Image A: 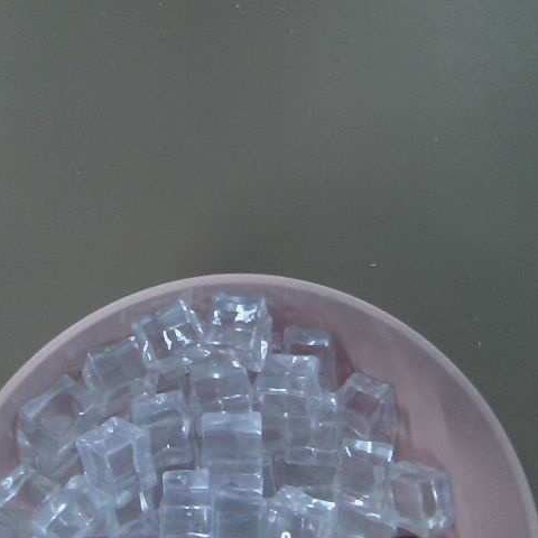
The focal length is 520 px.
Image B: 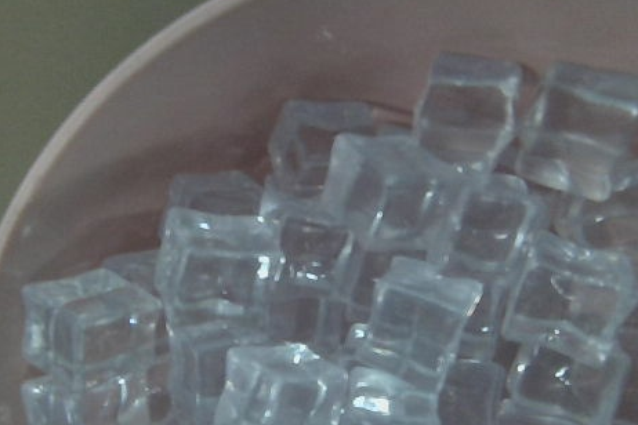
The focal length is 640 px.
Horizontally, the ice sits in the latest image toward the right.
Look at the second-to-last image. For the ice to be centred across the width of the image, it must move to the right.
